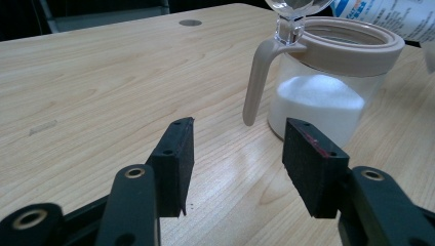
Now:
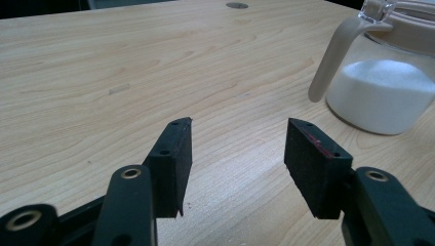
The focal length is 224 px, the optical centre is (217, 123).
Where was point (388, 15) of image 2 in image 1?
[300, 37]
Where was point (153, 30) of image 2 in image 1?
[95, 55]
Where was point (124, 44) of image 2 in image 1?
[60, 74]
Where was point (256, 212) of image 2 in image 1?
out of view
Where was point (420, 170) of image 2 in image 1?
hidden
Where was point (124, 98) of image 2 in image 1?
[46, 138]
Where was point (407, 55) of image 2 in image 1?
[326, 75]
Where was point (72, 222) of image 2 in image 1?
on the gripper
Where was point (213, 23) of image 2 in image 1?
[163, 43]
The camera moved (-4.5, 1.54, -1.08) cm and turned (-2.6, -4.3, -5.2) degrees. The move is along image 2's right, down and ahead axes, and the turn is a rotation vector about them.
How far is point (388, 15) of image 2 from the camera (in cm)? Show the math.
In image 1: (300, 37)
Lens distortion: small
Corrected for the turn = (300, 37) rotated by (2.6, 4.3, 5.2) degrees = (330, 31)
Parallax in x = 330 − 388 = -58 px
Pixels from centre = 330 − 217 = 113 px
Depth = (focal length × move right − pixels from centre × move ahead) / parallax = (224 × (-4.5) − 113 × (-1.08)) / (-58) = (-1008 − (-122.04)) / (-58) = -885.96 / (-58) = 15.3 cm
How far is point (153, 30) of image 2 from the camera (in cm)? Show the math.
In image 1: (95, 55)
Lens distortion: small
Corrected for the turn = (95, 55) rotated by (2.6, 4.3, 5.2) degrees = (121, 37)
Parallax in x = 121 − 153 = -32 px
Pixels from centre = 121 − 217 = -96 px
Depth = (focal length × move right − pixels from centre × move ahead) / parallax = (224 × (-4.5) − (-96) × (-1.08)) / (-32) = (-1008 − 103.68) / (-32) = -1111.68 / (-32) = 34.7 cm
